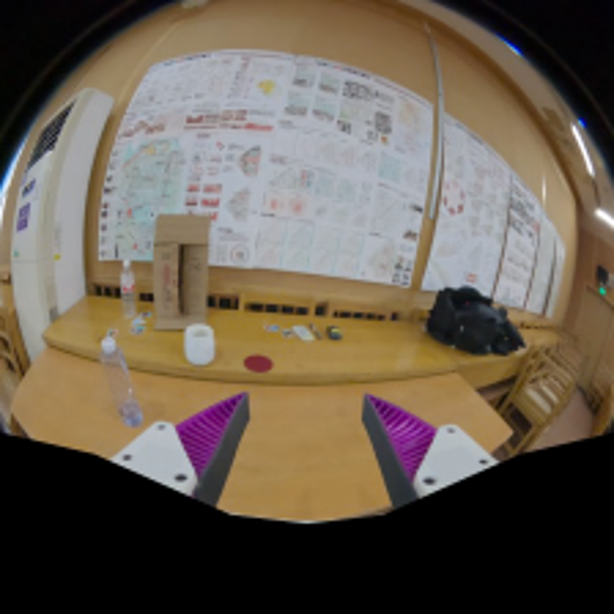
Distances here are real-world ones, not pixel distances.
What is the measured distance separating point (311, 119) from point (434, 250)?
94.8 cm

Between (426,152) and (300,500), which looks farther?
(426,152)

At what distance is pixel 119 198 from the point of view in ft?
2.517

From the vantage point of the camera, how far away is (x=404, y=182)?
101.8cm

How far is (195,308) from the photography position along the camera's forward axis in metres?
0.900

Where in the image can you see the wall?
(327, 37)

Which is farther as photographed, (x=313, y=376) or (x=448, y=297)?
(x=448, y=297)

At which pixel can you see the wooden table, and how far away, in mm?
(308, 439), 527 mm

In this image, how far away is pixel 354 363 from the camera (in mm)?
815

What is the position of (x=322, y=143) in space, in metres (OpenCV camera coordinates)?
(0.065, -0.722, 0.889)

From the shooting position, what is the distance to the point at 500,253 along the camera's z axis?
1.341 m

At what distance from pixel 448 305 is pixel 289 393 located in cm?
83.4

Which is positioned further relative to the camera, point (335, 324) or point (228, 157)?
point (335, 324)

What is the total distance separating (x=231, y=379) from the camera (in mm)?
666

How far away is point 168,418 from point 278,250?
31.42 inches

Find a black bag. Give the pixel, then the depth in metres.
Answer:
(472, 322), 0.949 metres

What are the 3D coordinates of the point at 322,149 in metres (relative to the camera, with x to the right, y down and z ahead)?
(0.065, -0.696, 0.900)

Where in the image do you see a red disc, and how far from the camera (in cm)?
(259, 360), 73.5 cm

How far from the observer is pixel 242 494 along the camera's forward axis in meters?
0.349

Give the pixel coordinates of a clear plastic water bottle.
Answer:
(116,382)

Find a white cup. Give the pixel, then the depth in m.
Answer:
[198,344], 0.606 m

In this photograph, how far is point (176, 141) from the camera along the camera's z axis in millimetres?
745

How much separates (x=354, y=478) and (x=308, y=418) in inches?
8.61
